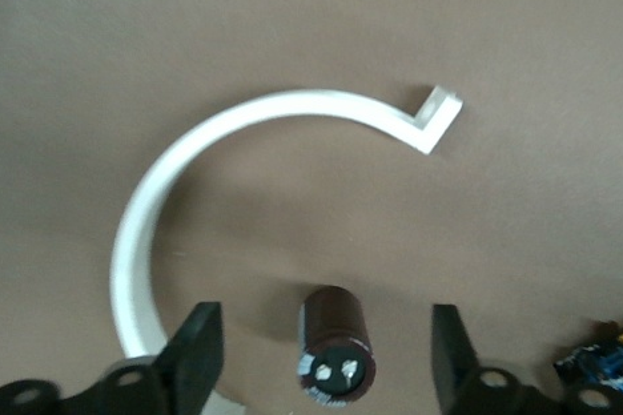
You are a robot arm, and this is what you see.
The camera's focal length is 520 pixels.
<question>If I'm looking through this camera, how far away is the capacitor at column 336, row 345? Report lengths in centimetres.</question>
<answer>19.3</answer>
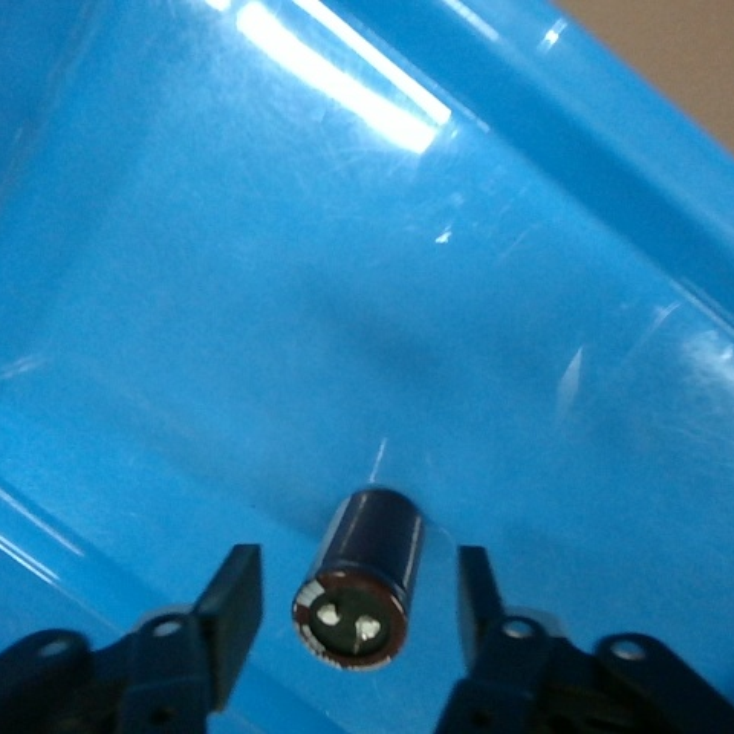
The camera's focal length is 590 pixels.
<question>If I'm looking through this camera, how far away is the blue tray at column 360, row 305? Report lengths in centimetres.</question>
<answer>17.4</answer>
